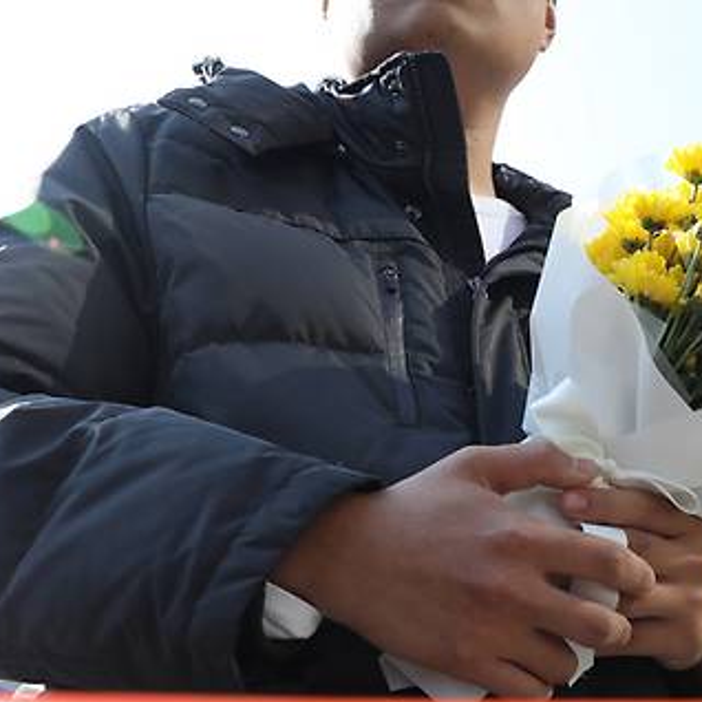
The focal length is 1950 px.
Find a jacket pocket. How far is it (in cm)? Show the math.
Position in the image: (396, 343)
Edge pixels: (387, 263), (407, 424)
Size in pixels = sqrt((407 - 387)^2 + (424 - 263)^2) = 162 px
Physical size ≈ 9.8 cm
Depth = focal length * physical size / size in pixels = 1950 * 9.8 / 162 = 118.0 cm
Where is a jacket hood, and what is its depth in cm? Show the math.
Position in the image: (360, 124)
Edge pixels: (162, 98), (568, 195)
Size in pixels = sqrt((568 - 162)^2 + (195 - 98)^2) = 417 px
Physical size ≈ 27.0 cm
Depth = focal length * physical size / size in pixels = 1950 * 27.0 / 417 = 126.3 cm
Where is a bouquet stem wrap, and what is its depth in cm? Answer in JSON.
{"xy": [681, 438], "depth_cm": 101.9}
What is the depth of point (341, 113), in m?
1.27
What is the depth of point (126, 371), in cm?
114.6
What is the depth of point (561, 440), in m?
1.00
